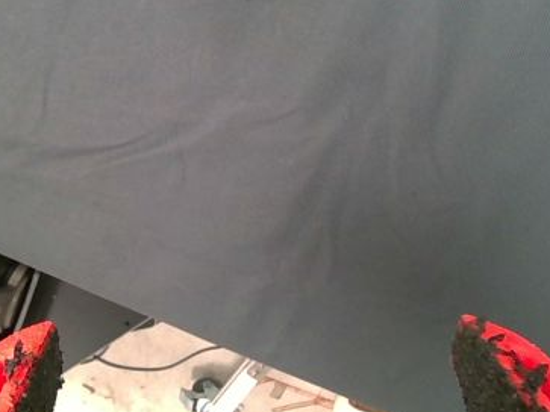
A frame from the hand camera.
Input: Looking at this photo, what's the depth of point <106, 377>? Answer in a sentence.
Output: I'd say 1423mm.
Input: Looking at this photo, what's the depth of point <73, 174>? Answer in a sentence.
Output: I'd say 301mm.
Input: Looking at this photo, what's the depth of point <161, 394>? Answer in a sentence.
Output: I'd say 1446mm.
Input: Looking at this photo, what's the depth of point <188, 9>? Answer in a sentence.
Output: I'd say 275mm.
